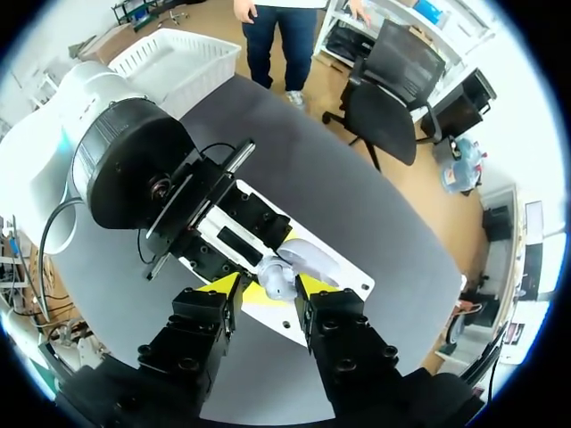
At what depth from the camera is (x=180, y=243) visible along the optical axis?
0.12 metres

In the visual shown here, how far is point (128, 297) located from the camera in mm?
233

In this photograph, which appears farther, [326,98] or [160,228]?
[326,98]

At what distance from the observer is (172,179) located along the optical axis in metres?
0.11

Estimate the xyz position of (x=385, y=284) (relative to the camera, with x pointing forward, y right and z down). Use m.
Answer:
(0.293, 0.209, 0.146)

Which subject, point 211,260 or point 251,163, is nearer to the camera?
point 211,260

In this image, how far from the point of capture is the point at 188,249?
122 millimetres

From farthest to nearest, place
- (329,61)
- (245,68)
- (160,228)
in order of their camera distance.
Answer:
(329,61) → (245,68) → (160,228)

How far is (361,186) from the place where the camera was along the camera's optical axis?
0.32 metres

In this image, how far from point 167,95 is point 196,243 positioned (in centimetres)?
26.1

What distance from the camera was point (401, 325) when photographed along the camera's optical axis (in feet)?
0.92

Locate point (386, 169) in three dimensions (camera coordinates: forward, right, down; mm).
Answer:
(1207, 825, -284)

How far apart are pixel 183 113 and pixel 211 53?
0.591 ft

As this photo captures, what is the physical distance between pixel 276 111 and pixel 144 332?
48.9 cm

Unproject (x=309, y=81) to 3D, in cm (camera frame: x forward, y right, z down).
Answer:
(129.9, 28.1, -105.3)

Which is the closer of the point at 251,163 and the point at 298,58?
the point at 251,163

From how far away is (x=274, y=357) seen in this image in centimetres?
24.7

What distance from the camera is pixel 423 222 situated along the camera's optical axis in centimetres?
32.9

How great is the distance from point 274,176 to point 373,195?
0.620 ft

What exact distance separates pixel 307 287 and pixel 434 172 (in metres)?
1.94

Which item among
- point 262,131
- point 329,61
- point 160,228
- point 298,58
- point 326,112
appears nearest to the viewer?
point 160,228

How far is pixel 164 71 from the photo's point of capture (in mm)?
326

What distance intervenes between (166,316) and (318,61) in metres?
2.04
